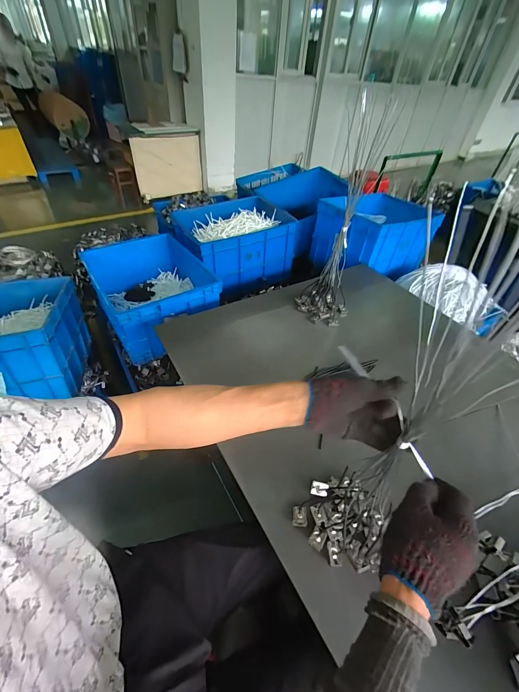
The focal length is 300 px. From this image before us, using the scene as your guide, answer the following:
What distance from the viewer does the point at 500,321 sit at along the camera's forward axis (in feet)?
3.982

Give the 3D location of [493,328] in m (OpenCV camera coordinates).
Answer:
(0.972, -0.074, 1.234)

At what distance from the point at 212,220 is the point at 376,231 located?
2.604 feet

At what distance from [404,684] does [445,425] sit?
515 millimetres

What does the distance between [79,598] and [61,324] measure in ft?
3.254

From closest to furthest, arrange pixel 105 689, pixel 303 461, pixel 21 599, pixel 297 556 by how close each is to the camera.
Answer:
1. pixel 21 599
2. pixel 105 689
3. pixel 297 556
4. pixel 303 461

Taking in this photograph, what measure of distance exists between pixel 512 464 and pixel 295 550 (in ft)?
1.739

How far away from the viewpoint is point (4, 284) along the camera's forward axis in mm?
1264

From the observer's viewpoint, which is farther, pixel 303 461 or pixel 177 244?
pixel 177 244

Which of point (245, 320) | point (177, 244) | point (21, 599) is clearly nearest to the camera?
point (21, 599)

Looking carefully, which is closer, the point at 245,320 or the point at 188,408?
the point at 188,408

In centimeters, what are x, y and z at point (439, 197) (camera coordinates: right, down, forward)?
(138.3, -114.3, 228.0)

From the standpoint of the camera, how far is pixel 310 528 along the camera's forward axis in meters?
0.577

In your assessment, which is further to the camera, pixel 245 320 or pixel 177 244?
pixel 177 244

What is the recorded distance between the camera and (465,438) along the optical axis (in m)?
0.667

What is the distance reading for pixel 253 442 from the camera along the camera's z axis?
64.6 centimetres

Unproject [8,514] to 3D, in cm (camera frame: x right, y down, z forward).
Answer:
(-21.6, 14.5, 25.5)

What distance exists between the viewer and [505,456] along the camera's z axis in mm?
676

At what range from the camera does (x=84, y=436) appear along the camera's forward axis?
0.310m

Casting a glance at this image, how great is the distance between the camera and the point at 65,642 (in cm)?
27.7

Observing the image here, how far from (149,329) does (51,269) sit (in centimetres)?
82.7

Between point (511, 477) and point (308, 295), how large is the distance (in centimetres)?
73.6

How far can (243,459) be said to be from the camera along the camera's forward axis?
0.640 m
